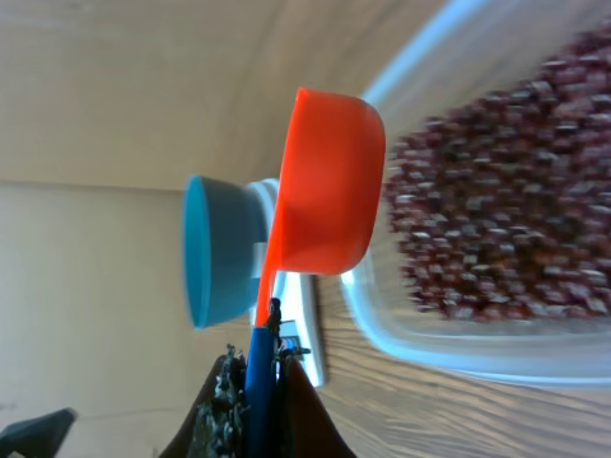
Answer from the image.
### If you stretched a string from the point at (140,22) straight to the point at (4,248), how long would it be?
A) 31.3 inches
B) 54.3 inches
A) 31.3 inches

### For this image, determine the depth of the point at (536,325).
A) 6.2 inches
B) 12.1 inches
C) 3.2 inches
A) 6.2 inches

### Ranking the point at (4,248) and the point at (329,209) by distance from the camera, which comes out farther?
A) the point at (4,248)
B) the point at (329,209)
A) the point at (4,248)

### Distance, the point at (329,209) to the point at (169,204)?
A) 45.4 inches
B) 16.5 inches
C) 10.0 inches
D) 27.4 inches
A) 45.4 inches

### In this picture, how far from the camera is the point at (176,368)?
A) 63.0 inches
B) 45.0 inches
B) 45.0 inches

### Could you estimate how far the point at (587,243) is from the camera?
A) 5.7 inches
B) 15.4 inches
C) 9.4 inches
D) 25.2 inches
A) 5.7 inches

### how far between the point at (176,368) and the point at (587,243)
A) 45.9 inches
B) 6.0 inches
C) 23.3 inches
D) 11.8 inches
A) 45.9 inches

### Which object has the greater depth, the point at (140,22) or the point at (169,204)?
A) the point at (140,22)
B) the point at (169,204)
B) the point at (169,204)

